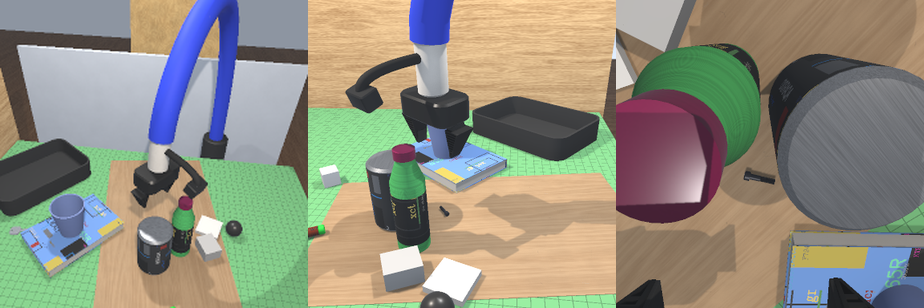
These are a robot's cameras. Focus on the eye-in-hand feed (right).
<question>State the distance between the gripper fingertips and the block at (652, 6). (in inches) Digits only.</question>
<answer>6.4</answer>
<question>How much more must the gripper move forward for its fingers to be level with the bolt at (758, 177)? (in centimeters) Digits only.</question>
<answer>12.0</answer>
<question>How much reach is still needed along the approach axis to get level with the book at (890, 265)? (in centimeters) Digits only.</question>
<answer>11.2</answer>
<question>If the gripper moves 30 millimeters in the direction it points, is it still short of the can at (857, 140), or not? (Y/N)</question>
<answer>N.</answer>
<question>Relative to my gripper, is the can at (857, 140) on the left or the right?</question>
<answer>right</answer>
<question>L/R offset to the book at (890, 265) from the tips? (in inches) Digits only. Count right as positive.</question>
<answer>4.6</answer>
